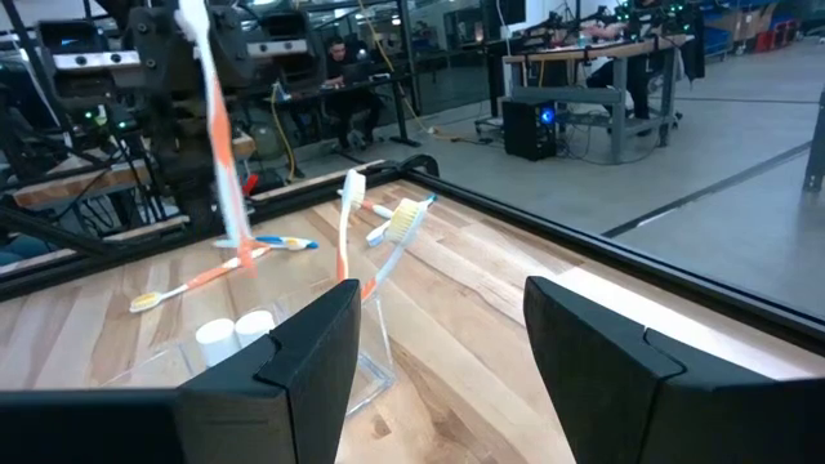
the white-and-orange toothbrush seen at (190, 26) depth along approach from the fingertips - 18.5 cm
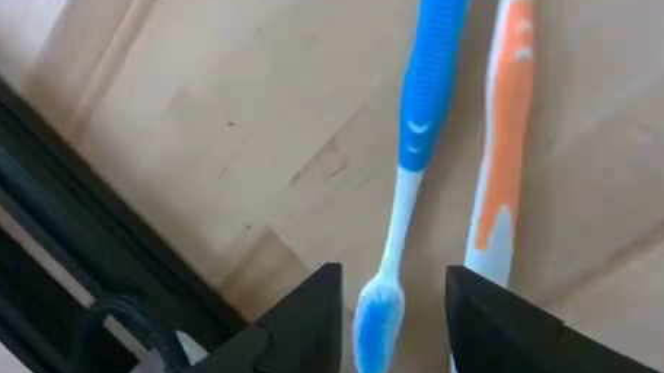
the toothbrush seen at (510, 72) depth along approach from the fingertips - 1.9 cm
